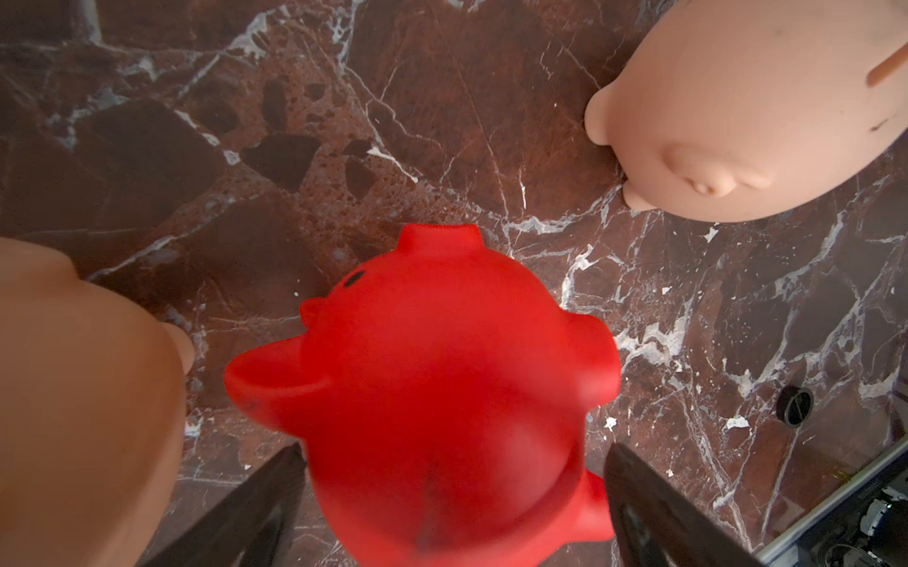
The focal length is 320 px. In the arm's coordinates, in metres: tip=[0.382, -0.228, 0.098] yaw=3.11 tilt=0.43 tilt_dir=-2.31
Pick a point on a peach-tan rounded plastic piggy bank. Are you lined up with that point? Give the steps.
Peach-tan rounded plastic piggy bank: pixel (92, 363)
Where the gripper would land: (452, 461)
Gap right in the picture ≈ -0.094 m
Gap up in the picture ≈ 0.031 m
Picture right, in the arm's axes = (cos(yaw), sin(yaw)) = (cos(3.11), sin(3.11)) = (-1.000, 0.032)
Picture up, in the arm's axes = (-sin(yaw), cos(yaw)) = (-0.032, -1.000)
Move = gap right × picture right + gap up × picture up = -0.094 × (-1.000, 0.032) + 0.031 × (-0.032, -1.000) = (0.093, -0.034) m
Goal = tip + move = (0.382, -0.228) + (0.093, -0.034) = (0.475, -0.262) m
Length of the move = √(0.093² + (-0.034)²) = 0.099 m
Lined up (within 0.02 m)? 0.099 ≥ 0.02, so no
